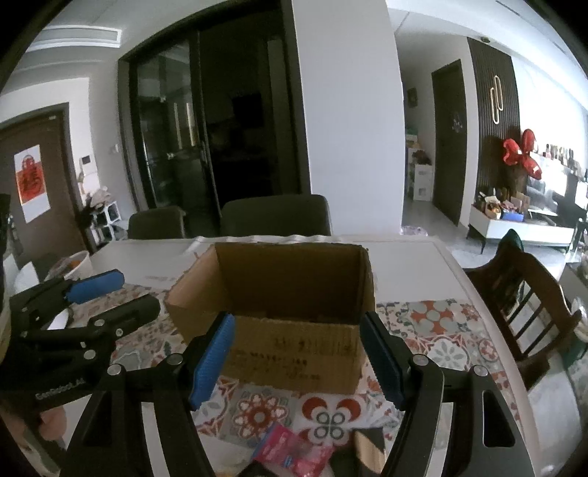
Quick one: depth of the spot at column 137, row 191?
Along the camera's viewing axis, the spot at column 137, row 191 is 158 cm out.
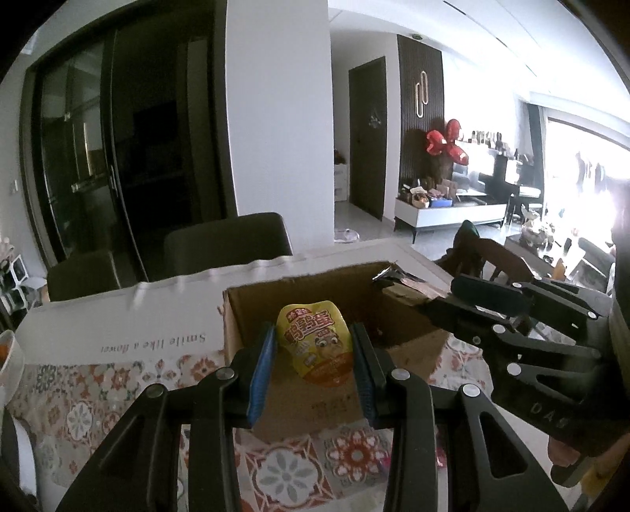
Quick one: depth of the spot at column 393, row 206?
Along the camera's viewing axis, the spot at column 393, row 206 is 261 cm out.
